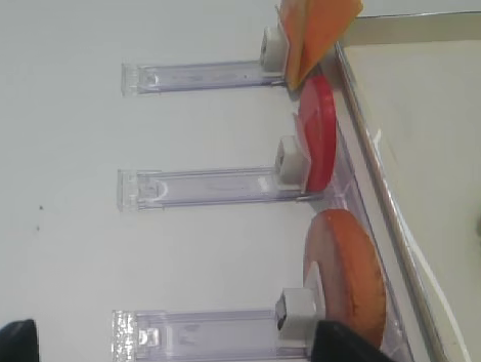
How far away along the pointing direction is the tray @ <419, 72> from the gripper fingertips?
a) 26.9 centimetres
b) 13.7 centimetres
c) 19.2 centimetres
d) 37.7 centimetres
d) 37.7 centimetres
Which way should the end effector shift to line up with the tray @ <419, 72>, left or right?
a) right
b) left
a) right
According to the camera on the gripper, do we move up or down to point at the tray @ <419, 72>?
a) up
b) down
a) up
